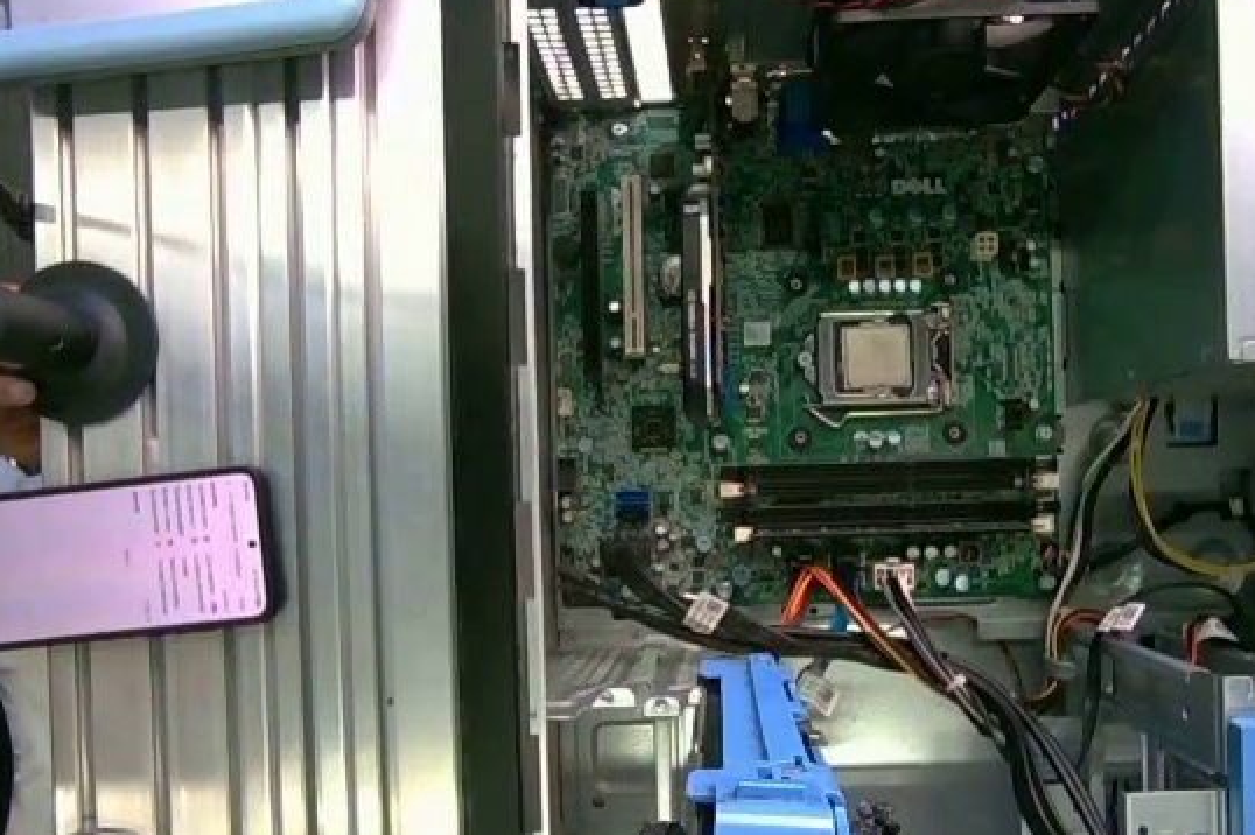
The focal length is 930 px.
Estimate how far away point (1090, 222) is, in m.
0.419
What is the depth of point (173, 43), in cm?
44.1
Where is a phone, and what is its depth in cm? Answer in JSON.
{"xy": [143, 556], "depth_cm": 46.1}
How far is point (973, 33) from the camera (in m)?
0.321
